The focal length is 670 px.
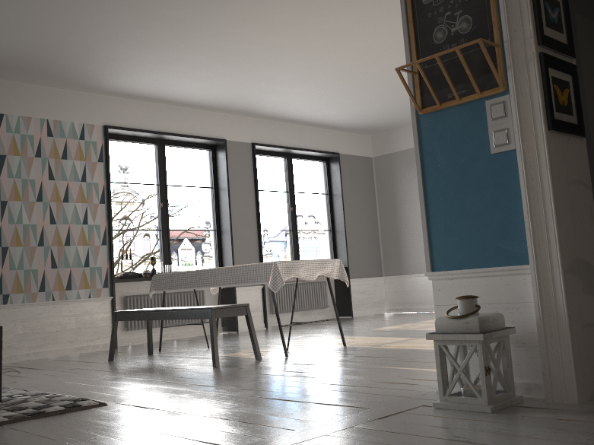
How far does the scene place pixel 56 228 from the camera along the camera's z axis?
7433 millimetres

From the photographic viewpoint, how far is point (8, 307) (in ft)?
22.8

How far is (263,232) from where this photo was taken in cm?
5081

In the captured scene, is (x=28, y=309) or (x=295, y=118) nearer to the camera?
(x=28, y=309)

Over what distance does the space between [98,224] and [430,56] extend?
216 inches

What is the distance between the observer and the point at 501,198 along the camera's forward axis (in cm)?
315

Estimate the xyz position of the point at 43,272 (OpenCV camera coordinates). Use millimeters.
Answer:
(-2740, 542, 7275)

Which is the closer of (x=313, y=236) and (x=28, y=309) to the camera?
(x=28, y=309)

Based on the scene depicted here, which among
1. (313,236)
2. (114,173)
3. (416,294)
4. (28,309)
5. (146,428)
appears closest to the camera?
(146,428)

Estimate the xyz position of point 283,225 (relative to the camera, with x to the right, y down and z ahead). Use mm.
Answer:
(-1064, 228, 52301)

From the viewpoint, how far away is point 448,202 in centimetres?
335

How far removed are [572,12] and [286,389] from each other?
121 inches

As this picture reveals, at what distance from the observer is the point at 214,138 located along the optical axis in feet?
29.8

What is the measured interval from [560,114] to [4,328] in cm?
592

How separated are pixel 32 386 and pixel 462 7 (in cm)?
380

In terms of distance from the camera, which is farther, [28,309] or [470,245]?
[28,309]

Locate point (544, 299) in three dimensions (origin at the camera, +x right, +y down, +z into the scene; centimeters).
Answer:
(108, 33, 295)

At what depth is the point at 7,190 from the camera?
7099 millimetres

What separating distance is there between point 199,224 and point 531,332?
44.4 meters

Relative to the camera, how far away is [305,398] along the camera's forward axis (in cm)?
347

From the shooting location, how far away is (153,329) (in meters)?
8.46

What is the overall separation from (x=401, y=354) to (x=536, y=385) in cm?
211

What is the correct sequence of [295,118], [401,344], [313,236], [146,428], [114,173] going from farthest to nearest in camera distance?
[313,236], [114,173], [295,118], [401,344], [146,428]
